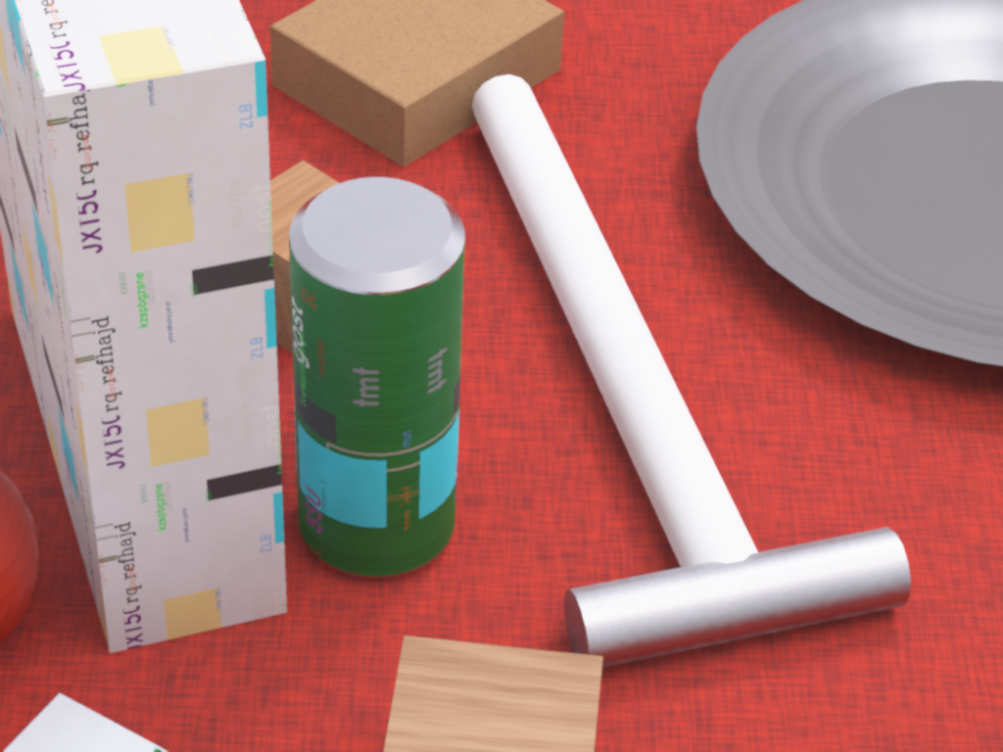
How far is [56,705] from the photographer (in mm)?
711

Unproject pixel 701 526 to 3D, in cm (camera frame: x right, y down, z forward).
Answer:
(6.6, 4.9, 77.7)

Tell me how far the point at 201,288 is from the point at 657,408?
0.672 ft

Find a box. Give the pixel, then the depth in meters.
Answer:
(149,299), 0.665 meters

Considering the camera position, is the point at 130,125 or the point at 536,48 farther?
the point at 536,48

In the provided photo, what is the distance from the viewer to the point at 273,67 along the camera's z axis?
97.5 cm

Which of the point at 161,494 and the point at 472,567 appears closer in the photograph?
the point at 161,494

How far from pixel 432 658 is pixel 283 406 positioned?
18.2 centimetres

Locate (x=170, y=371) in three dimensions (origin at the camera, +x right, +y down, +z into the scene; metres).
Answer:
(-0.096, -0.001, 0.686)

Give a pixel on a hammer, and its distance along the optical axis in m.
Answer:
[665, 446], 0.804 m

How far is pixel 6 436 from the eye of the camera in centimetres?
83.0

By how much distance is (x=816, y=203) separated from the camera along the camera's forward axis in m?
0.930

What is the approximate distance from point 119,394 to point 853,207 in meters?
0.359

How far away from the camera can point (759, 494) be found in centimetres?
82.3

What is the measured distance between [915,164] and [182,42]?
41.4cm

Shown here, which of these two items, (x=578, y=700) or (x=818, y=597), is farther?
(x=818, y=597)

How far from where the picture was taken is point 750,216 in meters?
0.903

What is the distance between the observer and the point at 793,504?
82.0 centimetres

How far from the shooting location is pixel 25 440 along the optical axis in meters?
0.829
